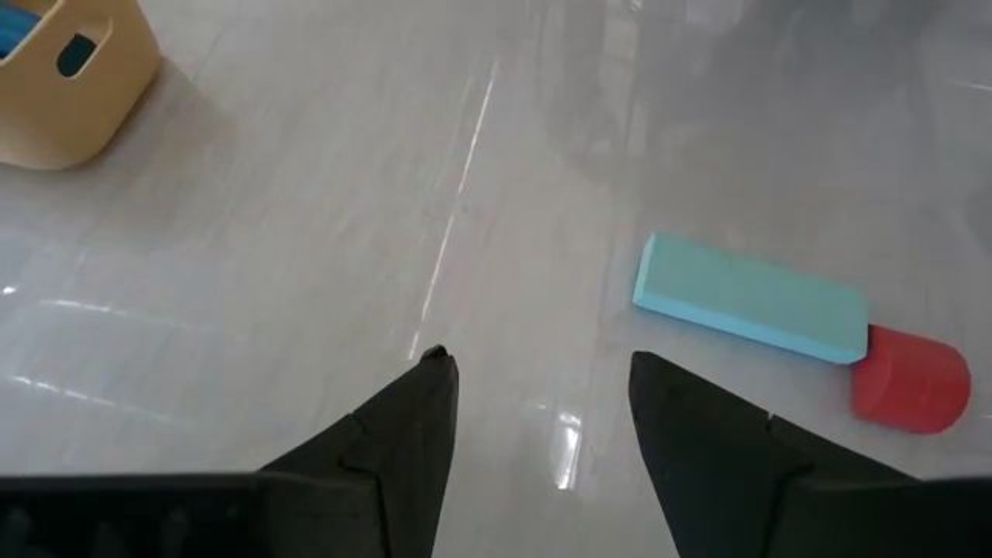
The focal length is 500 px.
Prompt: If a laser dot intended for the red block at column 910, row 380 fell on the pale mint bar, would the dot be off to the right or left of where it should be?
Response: Left

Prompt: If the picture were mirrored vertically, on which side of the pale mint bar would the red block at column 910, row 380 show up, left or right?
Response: Right

